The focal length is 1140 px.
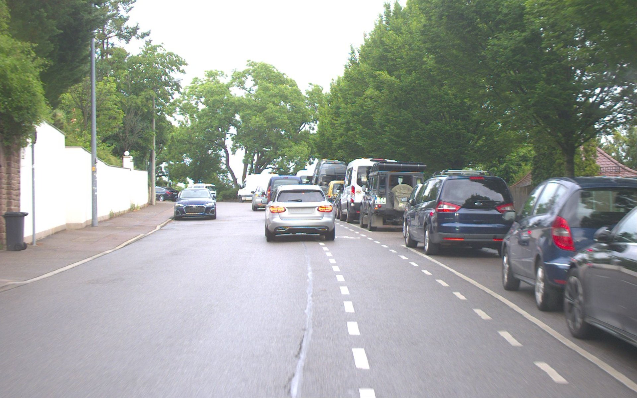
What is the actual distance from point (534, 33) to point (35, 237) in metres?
14.3

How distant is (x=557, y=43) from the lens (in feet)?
72.3

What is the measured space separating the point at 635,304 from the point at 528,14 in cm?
1391

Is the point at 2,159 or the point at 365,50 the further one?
the point at 365,50

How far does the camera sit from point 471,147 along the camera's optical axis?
36949 millimetres

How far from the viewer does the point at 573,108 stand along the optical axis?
22.4 metres

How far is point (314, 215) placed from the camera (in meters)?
28.3

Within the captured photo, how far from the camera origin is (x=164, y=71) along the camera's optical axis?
75.8 meters

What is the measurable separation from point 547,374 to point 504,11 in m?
14.6

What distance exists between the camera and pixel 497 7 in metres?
22.6

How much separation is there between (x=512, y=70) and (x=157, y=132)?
54803mm

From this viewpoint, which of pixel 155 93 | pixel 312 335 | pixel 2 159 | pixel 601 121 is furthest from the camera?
pixel 155 93

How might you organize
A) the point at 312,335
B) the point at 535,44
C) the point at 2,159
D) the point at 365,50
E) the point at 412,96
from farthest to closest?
the point at 365,50 > the point at 412,96 > the point at 2,159 > the point at 535,44 > the point at 312,335

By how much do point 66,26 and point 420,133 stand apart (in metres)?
11.8

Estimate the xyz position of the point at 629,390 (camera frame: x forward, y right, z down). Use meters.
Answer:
(8.40, 2.31, 1.43)

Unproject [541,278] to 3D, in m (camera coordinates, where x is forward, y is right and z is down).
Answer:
(13.97, 2.77, 1.02)

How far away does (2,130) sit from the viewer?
89.3 ft

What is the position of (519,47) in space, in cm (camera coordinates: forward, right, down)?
(2223, 396, -286)

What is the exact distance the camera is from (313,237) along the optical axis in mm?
29902

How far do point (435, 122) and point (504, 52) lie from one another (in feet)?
49.9

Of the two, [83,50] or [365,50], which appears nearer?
[83,50]

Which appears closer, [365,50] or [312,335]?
[312,335]

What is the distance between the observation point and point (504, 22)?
22.7m
